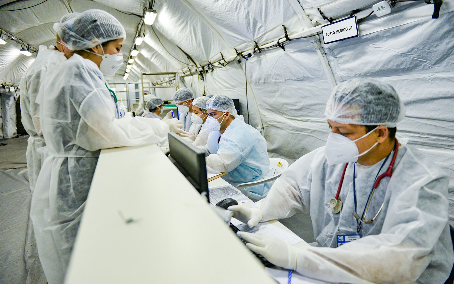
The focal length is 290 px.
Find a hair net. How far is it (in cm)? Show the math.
Position in the image: (364, 103)
Edges: (328, 100), (403, 106)
Apparent size = sqrt((403 - 328)^2 + (106 - 100)^2) = 75 px
True size: about 22.5 cm
Depth = focal length * true size / apparent size = 290 * 22.5 / 75 = 87.0 cm
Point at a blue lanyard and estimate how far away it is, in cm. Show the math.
Position in the image: (355, 192)
Edges: (357, 231), (389, 153)
Apparent size = sqrt((389 - 357)^2 + (231 - 153)^2) = 84 px
True size: about 26.0 cm
Depth = focal length * true size / apparent size = 290 * 26.0 / 84 = 89.8 cm
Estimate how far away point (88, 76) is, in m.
0.960
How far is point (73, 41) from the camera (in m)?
1.051
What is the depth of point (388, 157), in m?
0.885
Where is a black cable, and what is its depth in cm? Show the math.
Position in the image: (246, 89)
Edges: (246, 58), (248, 124)
Apparent size = sqrt((248 - 246)^2 + (124 - 58)^2) = 66 px
True size: about 65.9 cm
Depth = focal length * true size / apparent size = 290 * 65.9 / 66 = 289.6 cm
